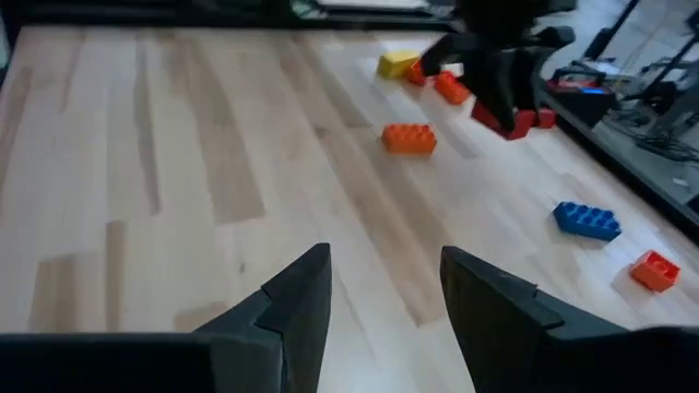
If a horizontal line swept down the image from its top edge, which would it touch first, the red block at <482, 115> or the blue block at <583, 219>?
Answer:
the red block
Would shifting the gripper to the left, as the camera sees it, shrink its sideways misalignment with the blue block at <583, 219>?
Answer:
no
